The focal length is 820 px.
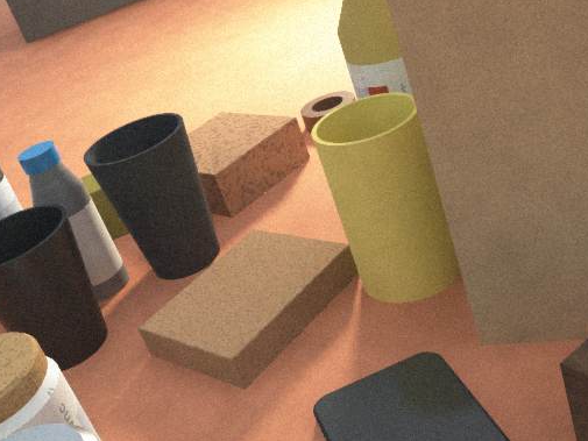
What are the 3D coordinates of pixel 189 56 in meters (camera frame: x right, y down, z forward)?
(-0.155, -0.243, 1.202)

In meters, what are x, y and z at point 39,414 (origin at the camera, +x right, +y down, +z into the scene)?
(-0.125, 0.095, 0.394)

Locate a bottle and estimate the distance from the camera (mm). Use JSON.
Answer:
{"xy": [80, 213], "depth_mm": 617}

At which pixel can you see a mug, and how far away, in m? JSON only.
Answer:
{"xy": [387, 197], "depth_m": 0.484}

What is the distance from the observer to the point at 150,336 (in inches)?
21.29

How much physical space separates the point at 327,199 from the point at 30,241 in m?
0.24

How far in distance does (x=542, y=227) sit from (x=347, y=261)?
166mm

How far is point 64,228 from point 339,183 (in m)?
0.19

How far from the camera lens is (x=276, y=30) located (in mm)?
1164

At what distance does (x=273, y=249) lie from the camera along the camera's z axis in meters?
0.58

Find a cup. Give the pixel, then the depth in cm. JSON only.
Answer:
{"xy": [36, 282], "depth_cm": 53.5}

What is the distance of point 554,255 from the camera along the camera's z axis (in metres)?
0.42

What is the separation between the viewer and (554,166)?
0.40 meters

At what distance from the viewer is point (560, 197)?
0.40 meters

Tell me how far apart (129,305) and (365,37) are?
26.8 cm

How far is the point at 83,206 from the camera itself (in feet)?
2.03

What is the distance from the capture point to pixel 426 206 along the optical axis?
495mm
